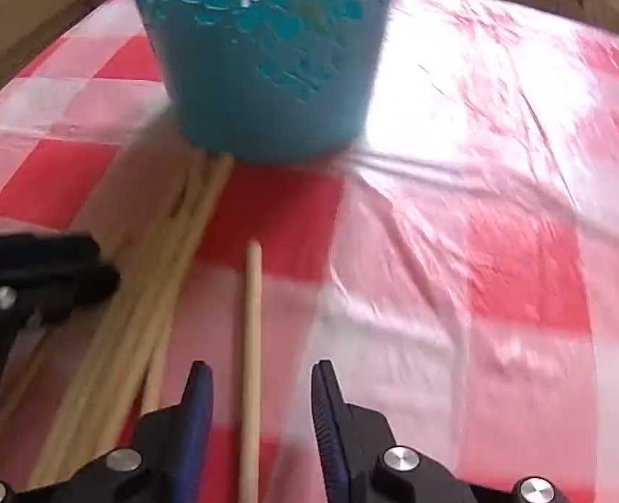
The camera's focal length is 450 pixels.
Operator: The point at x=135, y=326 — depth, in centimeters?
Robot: Maybe 15.0 centimeters.
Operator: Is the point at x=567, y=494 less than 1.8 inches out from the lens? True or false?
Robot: False
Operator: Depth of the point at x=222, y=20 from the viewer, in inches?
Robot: I'd estimate 5.5 inches.
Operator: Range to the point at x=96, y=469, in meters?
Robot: It's 0.068 meters away.
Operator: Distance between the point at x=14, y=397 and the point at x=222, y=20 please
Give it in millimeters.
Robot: About 154 millimeters apart.
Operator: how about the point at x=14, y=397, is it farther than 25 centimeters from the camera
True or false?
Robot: False
